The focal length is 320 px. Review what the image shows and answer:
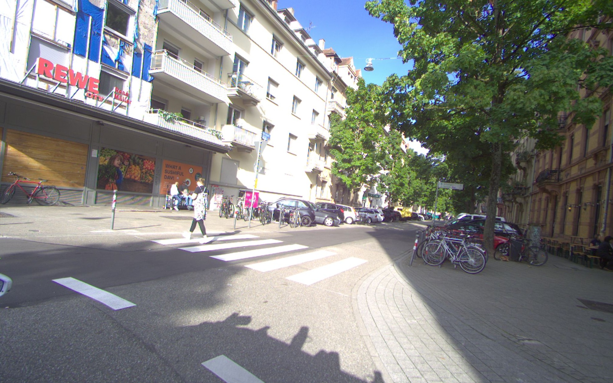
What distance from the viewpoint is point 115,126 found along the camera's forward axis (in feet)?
45.4

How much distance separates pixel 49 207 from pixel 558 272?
17.6 metres

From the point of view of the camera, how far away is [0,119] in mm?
10471

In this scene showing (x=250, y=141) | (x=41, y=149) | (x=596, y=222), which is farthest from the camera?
(x=250, y=141)

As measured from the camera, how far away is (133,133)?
1462 centimetres

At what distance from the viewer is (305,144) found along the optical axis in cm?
3013

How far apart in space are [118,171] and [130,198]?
136cm

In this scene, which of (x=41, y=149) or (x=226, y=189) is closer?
(x=41, y=149)

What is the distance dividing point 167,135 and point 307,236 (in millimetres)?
7742

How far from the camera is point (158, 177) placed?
15996mm

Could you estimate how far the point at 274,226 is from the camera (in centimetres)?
1529

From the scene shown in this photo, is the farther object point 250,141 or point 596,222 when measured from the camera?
point 250,141

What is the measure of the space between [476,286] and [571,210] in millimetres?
17351

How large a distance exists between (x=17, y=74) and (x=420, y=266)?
48.1ft

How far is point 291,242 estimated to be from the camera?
34.7ft

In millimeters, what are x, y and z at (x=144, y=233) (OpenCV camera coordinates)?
(-4586, 892, 8848)

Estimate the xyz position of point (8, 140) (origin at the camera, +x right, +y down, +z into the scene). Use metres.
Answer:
(-10.21, -1.96, 10.73)

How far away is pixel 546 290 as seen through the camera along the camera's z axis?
7455mm

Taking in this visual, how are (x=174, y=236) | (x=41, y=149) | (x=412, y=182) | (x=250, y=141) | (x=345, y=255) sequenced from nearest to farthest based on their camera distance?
(x=174, y=236) < (x=345, y=255) < (x=41, y=149) < (x=250, y=141) < (x=412, y=182)

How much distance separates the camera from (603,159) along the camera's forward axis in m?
15.5

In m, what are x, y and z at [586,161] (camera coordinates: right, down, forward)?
(15.52, -2.03, 17.53)

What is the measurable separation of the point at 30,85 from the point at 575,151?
27949 mm

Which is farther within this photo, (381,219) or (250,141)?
(381,219)
